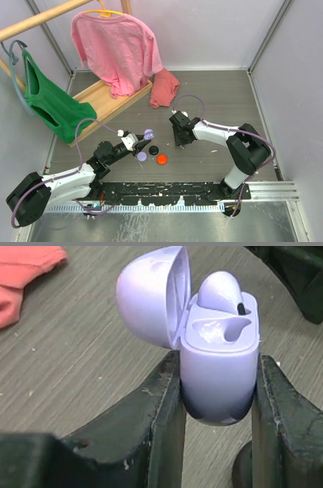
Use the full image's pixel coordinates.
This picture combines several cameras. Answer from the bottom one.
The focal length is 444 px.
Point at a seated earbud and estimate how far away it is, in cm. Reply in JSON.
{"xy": [221, 291], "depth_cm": 12.9}
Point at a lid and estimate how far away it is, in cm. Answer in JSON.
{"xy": [152, 297], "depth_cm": 11.0}
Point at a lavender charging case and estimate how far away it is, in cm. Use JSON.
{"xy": [219, 361], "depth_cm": 10.5}
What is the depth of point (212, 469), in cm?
27.4
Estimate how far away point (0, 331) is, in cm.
37.4
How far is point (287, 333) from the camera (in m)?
0.333
